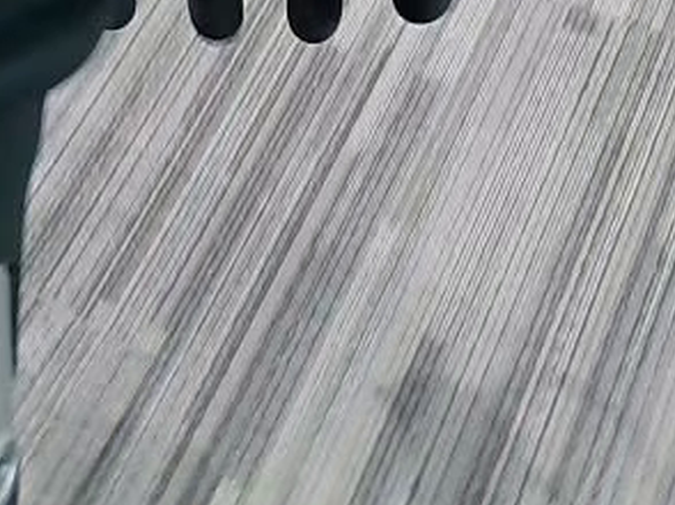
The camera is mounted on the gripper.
Prompt: How distant is the surface at 205,301 from the surface at 448,402? Answer in a sentence.
Response: Between the surface at 448,402 and the surface at 205,301, the distance is 199 mm.

Prompt: Say the depth of the surface at 591,51. Answer in a sentence.
Response: The camera depth at the surface at 591,51 is 639 mm.

Prompt: Estimate depth: the surface at 205,301. Answer in a sentence.
Response: Looking through the camera, the surface at 205,301 is about 577 mm away.

Prompt: Measure the straight-line distance from the surface at 338,276 to the surface at 86,95. Answer in a sentence.
Response: The distance from the surface at 338,276 to the surface at 86,95 is 284 mm.

Prompt: For this image, determine the depth of the surface at 86,95. Answer in a sentence.
Response: The camera depth at the surface at 86,95 is 632 mm.

Prompt: Can you estimate how far the surface at 88,432 is from the surface at 253,136? Answer in a sentence.
Response: The actual distance between the surface at 253,136 and the surface at 88,432 is close to 275 mm.

Prompt: What's the distance to the surface at 338,276 from the camera position? Answer in a sentence.
Response: The picture puts the surface at 338,276 at a depth of 583 mm.

